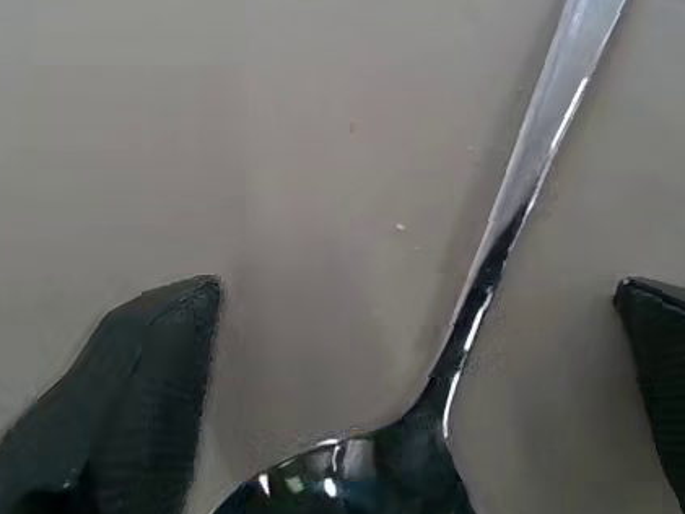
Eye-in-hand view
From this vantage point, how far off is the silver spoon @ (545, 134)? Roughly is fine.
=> 11 cm, roughly.
